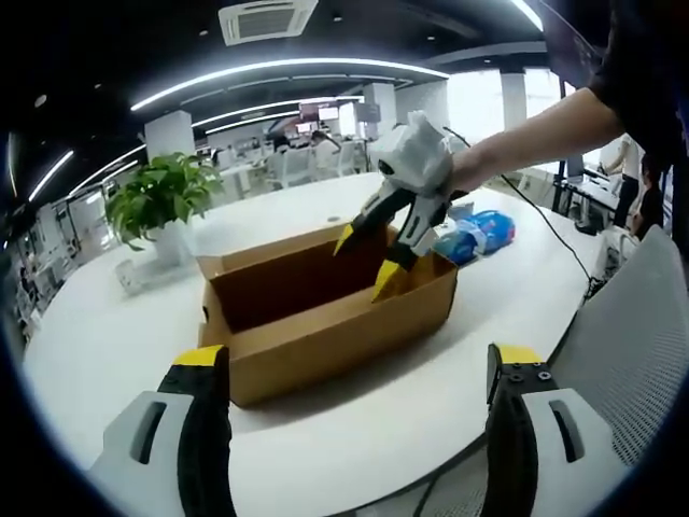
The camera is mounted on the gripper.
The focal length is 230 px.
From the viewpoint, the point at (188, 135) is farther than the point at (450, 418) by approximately 374 cm.
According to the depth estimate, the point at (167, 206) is 41 cm from the camera.
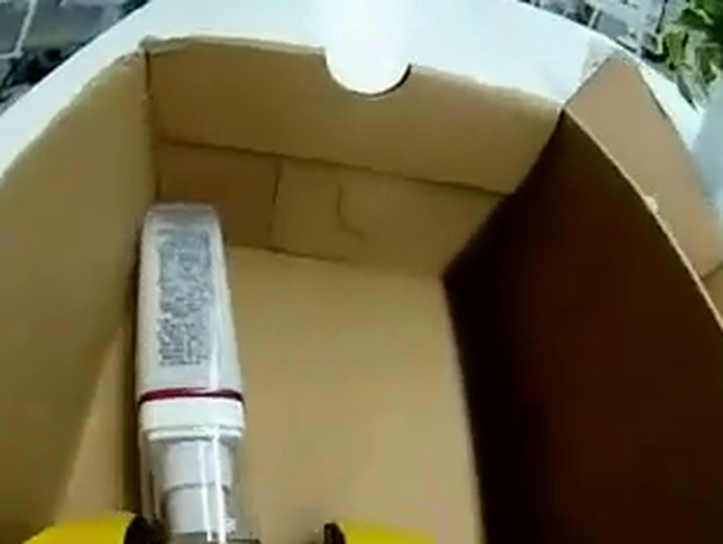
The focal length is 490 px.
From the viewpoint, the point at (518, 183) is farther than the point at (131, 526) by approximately 10 cm.
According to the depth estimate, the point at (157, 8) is 49 cm from the camera.
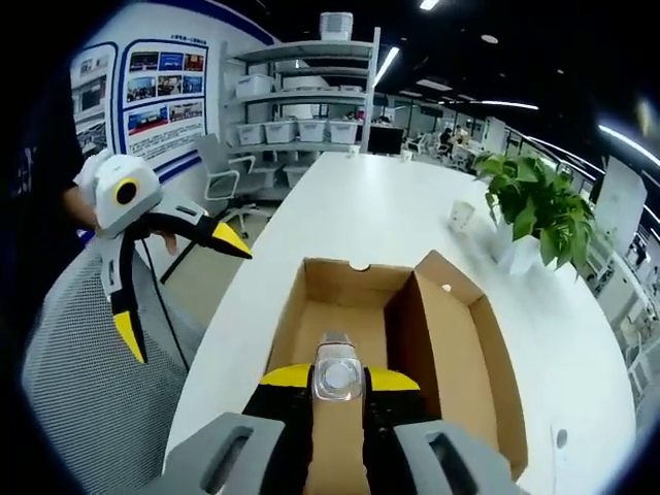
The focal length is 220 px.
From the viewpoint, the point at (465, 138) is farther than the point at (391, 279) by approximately 413 cm.
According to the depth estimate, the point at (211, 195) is 156 cm from the camera.
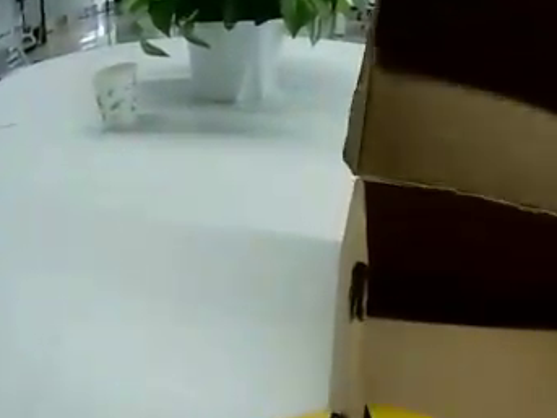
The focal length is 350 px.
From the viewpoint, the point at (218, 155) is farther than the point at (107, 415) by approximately 22 cm.
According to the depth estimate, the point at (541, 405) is 14 cm from the camera.
